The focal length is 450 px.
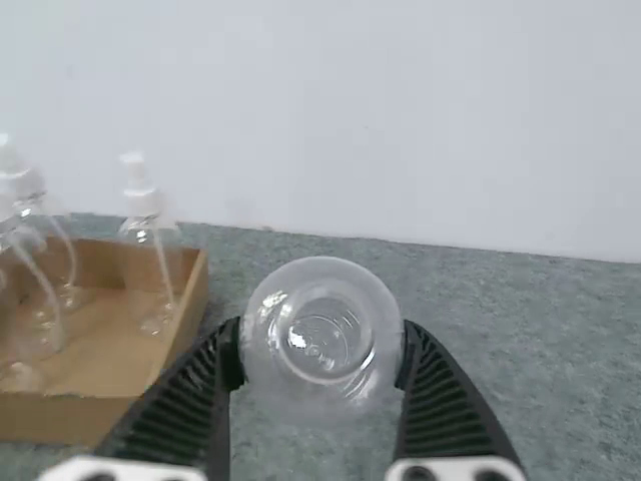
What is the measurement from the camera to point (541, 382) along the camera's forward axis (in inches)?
15.02

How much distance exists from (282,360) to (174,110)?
0.42m

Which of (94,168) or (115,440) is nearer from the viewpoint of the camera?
(115,440)

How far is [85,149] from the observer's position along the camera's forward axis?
49.7 centimetres

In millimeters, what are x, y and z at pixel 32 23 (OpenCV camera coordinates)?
(-284, -208, 429)

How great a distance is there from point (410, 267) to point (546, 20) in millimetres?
267

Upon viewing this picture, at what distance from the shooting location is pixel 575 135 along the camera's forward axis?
1.543 feet

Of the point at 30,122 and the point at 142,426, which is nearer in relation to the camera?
the point at 142,426

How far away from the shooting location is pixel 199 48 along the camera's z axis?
1.439 feet

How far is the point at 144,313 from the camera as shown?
1.271 ft

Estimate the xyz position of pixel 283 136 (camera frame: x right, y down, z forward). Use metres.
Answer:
(-0.049, -0.112, 0.484)

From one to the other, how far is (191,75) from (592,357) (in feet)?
1.53

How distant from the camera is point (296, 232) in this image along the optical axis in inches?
21.45

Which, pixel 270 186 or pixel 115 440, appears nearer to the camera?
pixel 115 440

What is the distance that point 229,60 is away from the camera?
0.44 meters

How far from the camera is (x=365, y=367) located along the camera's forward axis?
0.373 ft

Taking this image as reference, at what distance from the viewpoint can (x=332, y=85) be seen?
1.485 feet

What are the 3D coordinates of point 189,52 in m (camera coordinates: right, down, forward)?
(-0.136, -0.184, 0.441)

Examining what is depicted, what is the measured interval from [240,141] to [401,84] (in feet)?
0.58

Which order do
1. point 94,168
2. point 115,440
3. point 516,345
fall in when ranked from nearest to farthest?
point 115,440
point 516,345
point 94,168

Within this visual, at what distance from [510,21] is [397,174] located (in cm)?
17.9

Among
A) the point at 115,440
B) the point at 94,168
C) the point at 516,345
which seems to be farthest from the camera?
the point at 94,168

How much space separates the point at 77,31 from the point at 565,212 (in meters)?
0.55
